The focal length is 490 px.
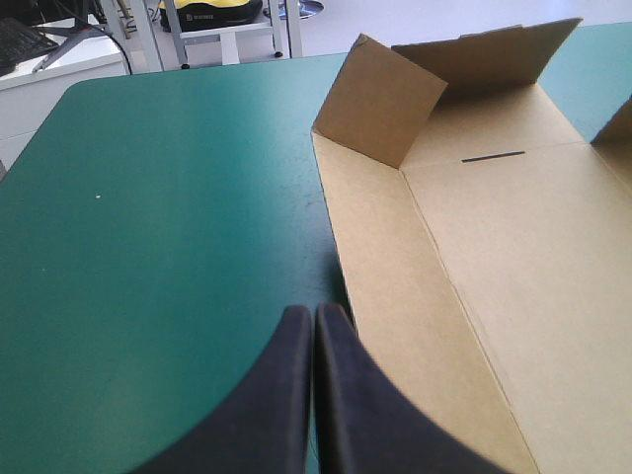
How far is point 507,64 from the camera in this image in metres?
0.45

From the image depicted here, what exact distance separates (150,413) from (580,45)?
2.329ft

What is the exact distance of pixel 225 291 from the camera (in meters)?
0.37

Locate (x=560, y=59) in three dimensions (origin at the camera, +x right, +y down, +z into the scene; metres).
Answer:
(0.331, -0.204, 0.658)

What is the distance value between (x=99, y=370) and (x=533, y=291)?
302mm

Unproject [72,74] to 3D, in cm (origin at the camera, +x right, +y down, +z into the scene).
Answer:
(-71.6, -41.4, 147.5)

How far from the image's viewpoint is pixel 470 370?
0.29 meters

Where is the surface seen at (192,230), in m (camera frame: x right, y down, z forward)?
(-0.107, 0.016, 0.437)

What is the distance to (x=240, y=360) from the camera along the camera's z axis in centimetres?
32.4

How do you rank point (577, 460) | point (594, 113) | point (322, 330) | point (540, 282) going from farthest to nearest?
point (594, 113)
point (540, 282)
point (577, 460)
point (322, 330)

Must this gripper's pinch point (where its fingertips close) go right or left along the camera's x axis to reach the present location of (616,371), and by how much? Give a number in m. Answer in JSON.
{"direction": "right", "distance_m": 0.181}

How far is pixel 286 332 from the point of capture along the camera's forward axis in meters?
0.10

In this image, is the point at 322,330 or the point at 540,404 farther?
the point at 540,404

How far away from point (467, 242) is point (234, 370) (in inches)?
7.81

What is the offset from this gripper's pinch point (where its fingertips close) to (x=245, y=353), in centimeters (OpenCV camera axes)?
(-4.6, 6.3, 20.8)

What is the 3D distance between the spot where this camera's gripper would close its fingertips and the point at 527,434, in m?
0.21

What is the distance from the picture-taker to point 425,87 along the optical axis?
372 millimetres

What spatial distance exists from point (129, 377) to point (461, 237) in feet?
0.85

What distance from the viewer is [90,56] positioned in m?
1.49

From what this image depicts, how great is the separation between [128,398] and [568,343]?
0.28 meters

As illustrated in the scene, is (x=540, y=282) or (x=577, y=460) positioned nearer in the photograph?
(x=577, y=460)

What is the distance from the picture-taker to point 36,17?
1707 millimetres

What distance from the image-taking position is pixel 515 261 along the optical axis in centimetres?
36.8

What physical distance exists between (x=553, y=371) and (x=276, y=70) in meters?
0.55

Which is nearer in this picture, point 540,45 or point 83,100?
point 540,45

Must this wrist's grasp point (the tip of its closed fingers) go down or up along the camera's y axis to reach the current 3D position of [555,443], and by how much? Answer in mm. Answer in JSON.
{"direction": "down", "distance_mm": 93}

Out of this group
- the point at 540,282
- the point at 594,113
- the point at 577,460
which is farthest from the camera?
the point at 594,113
